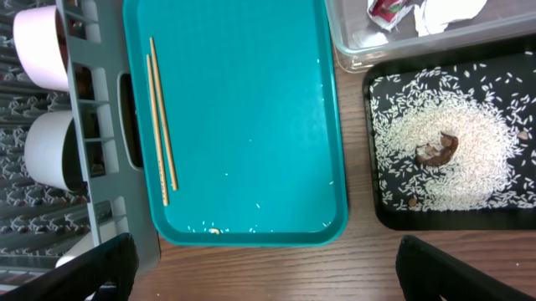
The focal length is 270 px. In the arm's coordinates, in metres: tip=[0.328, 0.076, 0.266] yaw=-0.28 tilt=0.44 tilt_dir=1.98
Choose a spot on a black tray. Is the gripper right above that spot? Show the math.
Black tray: pixel (511, 217)
Where the gripper would land: (326, 157)
Gap right in the image ~ 0.199 m
Gap up in the image ~ -0.057 m
Image right, in the arm's axes = (cos(yaw), sin(yaw)) = (cos(-0.28), sin(-0.28)) = (0.961, -0.276)
Image up, in the arm's axes = (-sin(yaw), cos(yaw)) = (0.276, 0.961)
Move = gap right * image right + gap up * image up = 0.199 * (0.961, -0.276) + (-0.057) * (0.276, 0.961) = (0.176, -0.110) m
New position = tip + move = (0.328, 0.076) + (0.176, -0.110) = (0.504, -0.034) m
Length of the move = sqrt(0.176**2 + (-0.110)**2) = 0.208 m
Lined up (within 0.02 m)? 0.208 >= 0.02, so no
